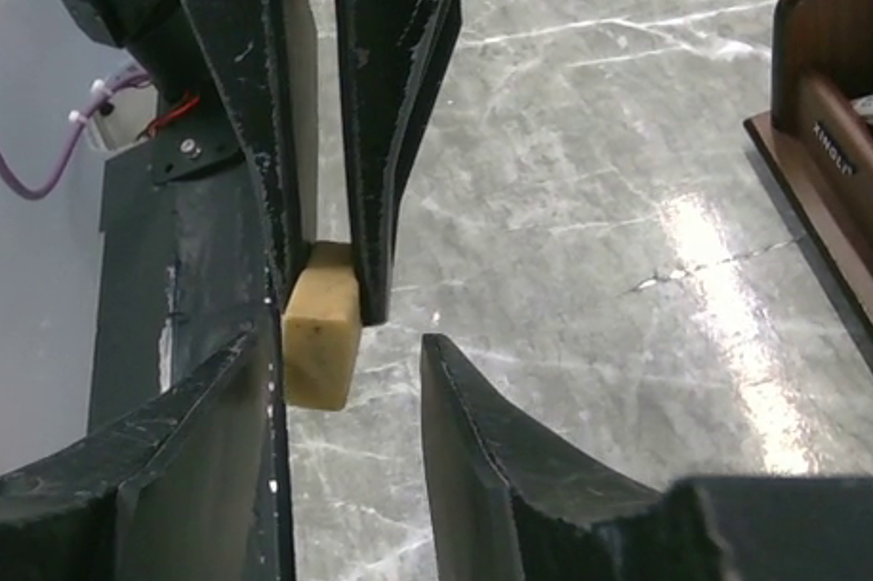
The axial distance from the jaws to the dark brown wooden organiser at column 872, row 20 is 16.5 centimeters.
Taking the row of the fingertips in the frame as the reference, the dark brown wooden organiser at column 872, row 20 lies above it.
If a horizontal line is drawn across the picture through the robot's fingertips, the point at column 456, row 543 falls below it.
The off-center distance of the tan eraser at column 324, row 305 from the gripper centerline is 0.3 centimeters to the left.
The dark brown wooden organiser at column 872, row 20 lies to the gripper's right.
